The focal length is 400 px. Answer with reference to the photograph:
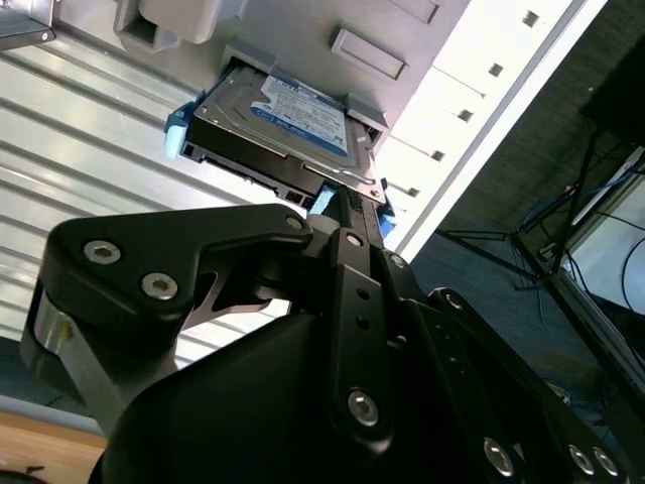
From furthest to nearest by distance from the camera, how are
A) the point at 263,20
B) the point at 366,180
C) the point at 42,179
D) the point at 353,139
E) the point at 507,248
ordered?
the point at 507,248 > the point at 42,179 > the point at 263,20 > the point at 353,139 > the point at 366,180

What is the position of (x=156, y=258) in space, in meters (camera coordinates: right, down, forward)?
(-0.034, 0.004, 0.081)

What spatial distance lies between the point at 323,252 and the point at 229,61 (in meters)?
0.200

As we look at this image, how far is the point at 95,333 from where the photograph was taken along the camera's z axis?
0.074 m

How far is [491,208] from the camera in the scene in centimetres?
126.2

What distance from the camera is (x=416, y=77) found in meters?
0.304

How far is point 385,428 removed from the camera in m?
0.065

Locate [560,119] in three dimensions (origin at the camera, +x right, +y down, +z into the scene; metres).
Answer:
(0.672, -0.334, 1.109)

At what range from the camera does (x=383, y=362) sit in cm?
7.9

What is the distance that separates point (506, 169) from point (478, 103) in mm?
974

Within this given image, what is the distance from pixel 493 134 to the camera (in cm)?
33.7

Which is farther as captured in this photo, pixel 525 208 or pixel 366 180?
pixel 525 208

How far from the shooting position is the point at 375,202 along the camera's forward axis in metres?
0.198

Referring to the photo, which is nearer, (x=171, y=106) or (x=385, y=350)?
(x=385, y=350)

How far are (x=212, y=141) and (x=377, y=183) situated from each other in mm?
86

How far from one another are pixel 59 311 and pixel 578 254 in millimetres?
1437

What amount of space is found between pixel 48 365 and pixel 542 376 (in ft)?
6.579

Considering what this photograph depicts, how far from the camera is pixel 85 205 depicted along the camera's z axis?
0.375 metres

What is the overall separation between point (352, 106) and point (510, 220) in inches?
45.57

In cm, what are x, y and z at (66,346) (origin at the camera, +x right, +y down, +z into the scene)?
(-5.0, 2.1, 7.8)

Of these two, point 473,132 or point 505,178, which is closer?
point 473,132

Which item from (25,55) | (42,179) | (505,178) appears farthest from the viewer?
(505,178)

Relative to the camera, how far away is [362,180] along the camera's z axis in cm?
20.4
